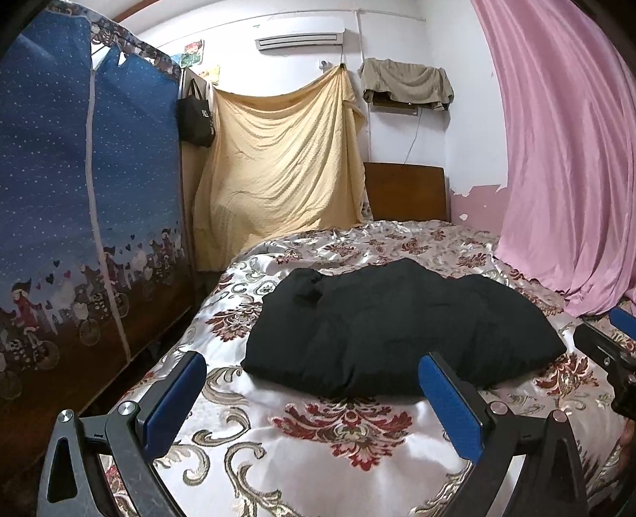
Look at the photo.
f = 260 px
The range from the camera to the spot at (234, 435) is 17.6 cm.
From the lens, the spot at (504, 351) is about 27.9 cm away.
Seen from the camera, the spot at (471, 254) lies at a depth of 101.3 cm.
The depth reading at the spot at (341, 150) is 181.5 cm.
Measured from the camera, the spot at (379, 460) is 15.1 cm away.
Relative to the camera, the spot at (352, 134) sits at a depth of 184.5 cm.
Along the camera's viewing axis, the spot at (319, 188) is 162.7 cm out.
